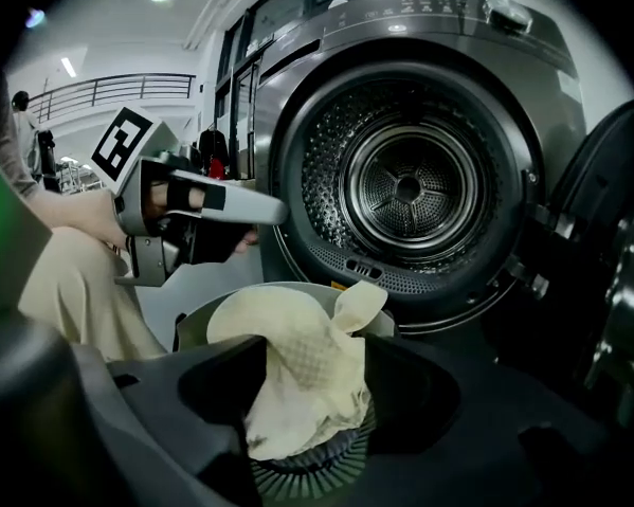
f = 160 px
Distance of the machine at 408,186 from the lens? 563 millimeters
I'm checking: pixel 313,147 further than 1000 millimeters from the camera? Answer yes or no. No
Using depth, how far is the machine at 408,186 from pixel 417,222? 149 millimeters
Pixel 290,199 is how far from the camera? 345 millimeters
